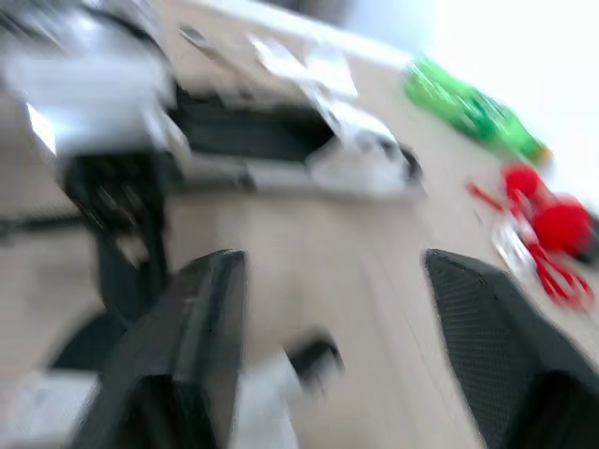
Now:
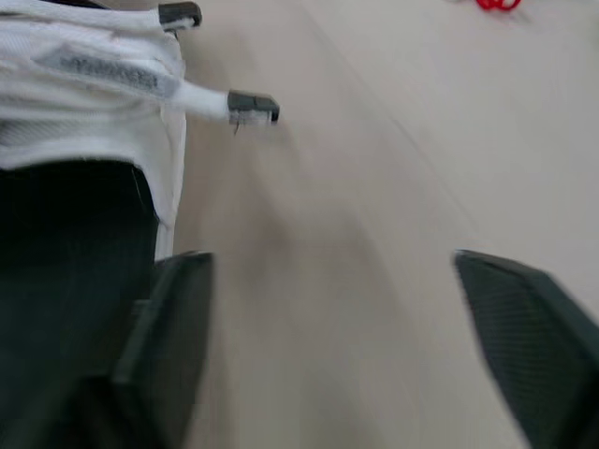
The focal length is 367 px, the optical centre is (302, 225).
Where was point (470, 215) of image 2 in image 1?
out of view
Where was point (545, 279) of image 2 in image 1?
on the gripper
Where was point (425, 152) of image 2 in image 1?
out of view
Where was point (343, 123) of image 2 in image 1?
out of view
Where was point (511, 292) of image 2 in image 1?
on the gripper
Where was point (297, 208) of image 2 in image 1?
out of view
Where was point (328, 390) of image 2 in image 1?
out of view
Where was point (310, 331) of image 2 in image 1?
out of view
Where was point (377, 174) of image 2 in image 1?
out of view
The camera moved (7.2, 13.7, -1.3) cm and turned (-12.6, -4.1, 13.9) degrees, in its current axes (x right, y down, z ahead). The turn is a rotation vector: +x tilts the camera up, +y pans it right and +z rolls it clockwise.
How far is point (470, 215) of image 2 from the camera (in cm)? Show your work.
In image 1: out of view, so can't triangulate
Depth ≈ 19.0 cm
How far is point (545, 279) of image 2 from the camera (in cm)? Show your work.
In image 1: it moves with the camera, so can't triangulate
Depth ≈ 7.4 cm
